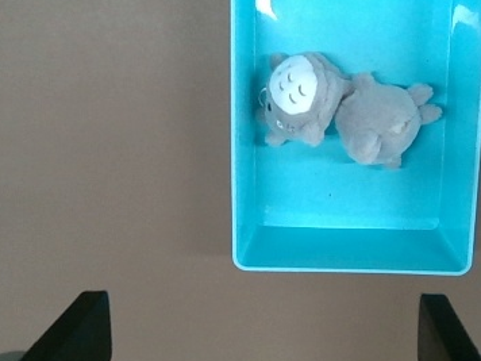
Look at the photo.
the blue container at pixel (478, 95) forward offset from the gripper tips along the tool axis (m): 0.348
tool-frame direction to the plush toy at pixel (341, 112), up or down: up
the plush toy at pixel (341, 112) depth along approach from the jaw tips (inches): 15.6
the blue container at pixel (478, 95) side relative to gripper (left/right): right
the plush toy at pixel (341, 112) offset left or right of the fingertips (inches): 2.2 to the right
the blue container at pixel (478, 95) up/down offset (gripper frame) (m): 0.062 up
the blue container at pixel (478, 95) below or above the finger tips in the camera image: above
